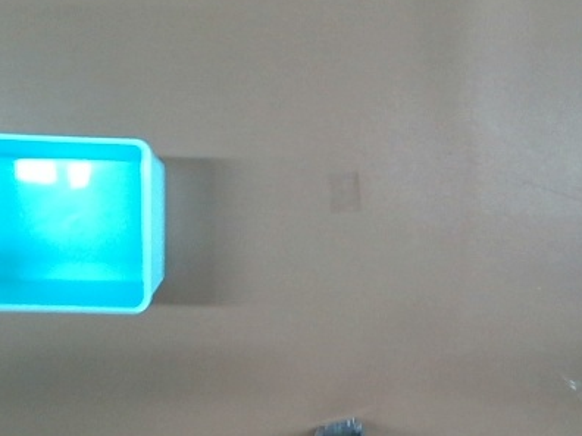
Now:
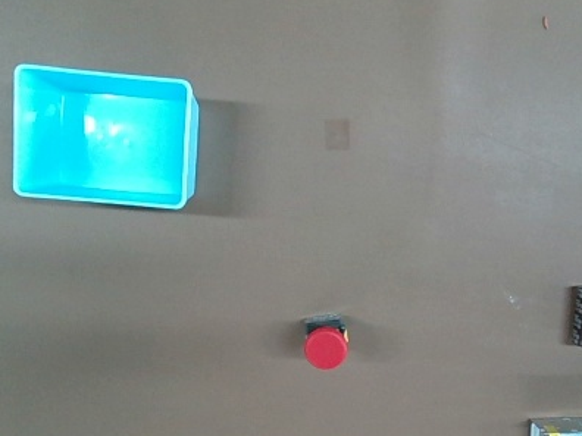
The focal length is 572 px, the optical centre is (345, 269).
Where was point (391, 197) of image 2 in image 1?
[417, 268]
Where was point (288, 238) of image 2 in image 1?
[288, 328]
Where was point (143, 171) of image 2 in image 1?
[94, 255]
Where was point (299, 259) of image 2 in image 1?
[303, 353]
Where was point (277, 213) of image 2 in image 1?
[271, 297]
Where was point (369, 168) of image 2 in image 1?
[388, 232]
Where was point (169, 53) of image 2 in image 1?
[121, 100]
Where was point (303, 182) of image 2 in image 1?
[304, 256]
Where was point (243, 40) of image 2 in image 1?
[216, 78]
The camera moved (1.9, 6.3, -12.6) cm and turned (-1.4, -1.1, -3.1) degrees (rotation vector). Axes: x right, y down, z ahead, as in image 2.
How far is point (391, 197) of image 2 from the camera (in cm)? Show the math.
In image 1: (417, 268)
Lens distortion: small
Without the rotation = (417, 268) rotated by (1.4, 1.1, 3.1) degrees = (429, 258)
Shift in y = 258 − 197 = 61 px
Pixels from centre = 258 − 269 = -11 px
Depth = (focal length × move down − pixels from centre × move ahead) ÷ shift = (572 × 6.3 − (-11) × (-12.6)) ÷ 61 = (3603.6 − 138.6) ÷ 61 = 3465 ÷ 61 = 56.8 cm
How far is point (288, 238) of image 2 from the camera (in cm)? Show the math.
In image 1: (288, 328)
Lens distortion: small
Without the rotation = (288, 328) rotated by (1.4, 1.1, 3.1) degrees = (296, 311)
Shift in y = 311 − 238 = 73 px
Pixels from centre = 311 − 269 = 42 px
Depth = (focal length × move down − pixels from centre × move ahead) ÷ shift = (572 × 6.3 − 42 × (-12.6)) ÷ 73 = (3603.6 − (-529.2)) ÷ 73 = 4132.8 ÷ 73 = 56.6 cm
